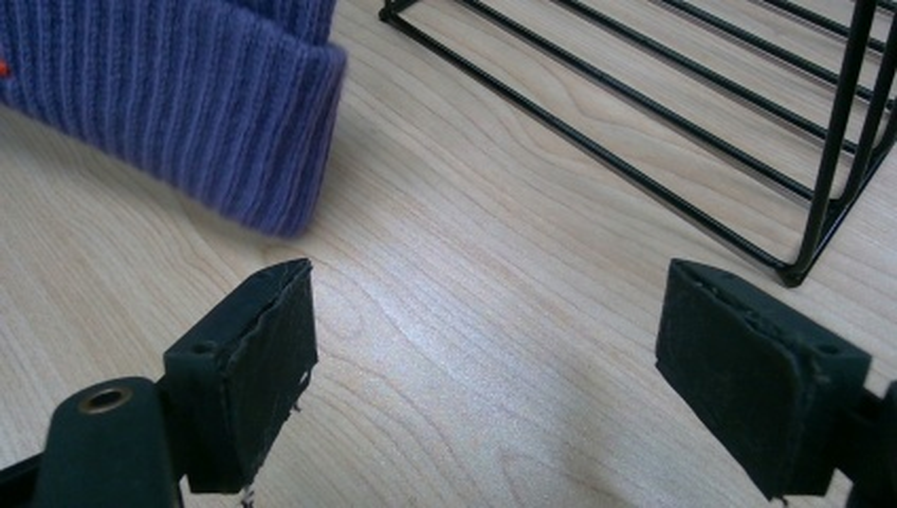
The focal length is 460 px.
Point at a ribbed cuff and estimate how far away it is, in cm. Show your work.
Location: (191, 96)
Edges: (37, 118), (335, 118)
Apparent size = 335 - 37 = 298 px
Physical size ≈ 9.3 cm
Depth = focal length × physical size / apparent size = 460 × 9.3 / 298 = 14.4 cm
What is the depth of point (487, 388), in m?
0.130
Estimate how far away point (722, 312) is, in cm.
7.4
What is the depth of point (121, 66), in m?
0.132
